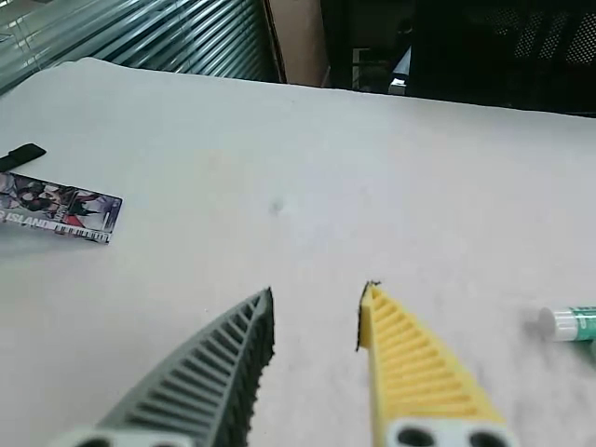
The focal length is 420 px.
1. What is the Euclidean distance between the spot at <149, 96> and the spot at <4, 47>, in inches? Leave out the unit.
7.6
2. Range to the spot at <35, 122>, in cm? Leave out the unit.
45.1
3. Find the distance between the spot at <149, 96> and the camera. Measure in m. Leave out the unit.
0.476
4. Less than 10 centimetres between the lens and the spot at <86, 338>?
No
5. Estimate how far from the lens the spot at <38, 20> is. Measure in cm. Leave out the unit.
53.2
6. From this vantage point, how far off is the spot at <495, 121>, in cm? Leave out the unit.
41.8
